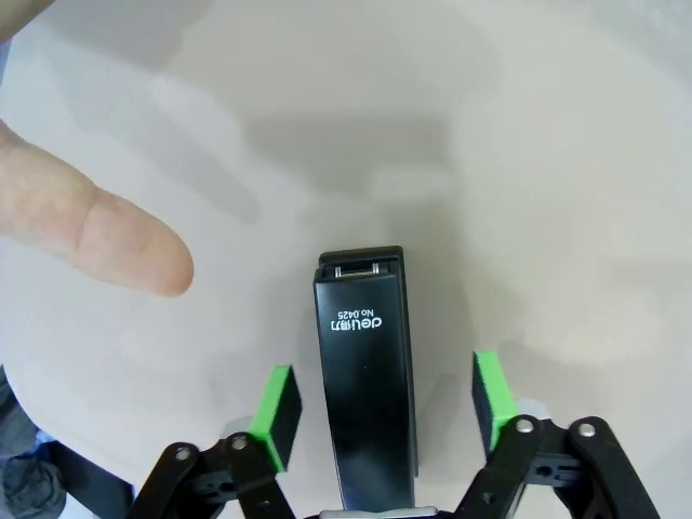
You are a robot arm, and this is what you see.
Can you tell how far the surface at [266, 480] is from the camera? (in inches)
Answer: 3
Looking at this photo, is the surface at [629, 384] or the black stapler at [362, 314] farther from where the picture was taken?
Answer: surface at [629, 384]
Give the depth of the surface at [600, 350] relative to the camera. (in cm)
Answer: 16
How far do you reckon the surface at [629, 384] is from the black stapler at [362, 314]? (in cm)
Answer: 15
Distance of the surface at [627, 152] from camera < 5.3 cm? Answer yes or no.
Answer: No.
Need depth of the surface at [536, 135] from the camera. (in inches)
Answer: 5
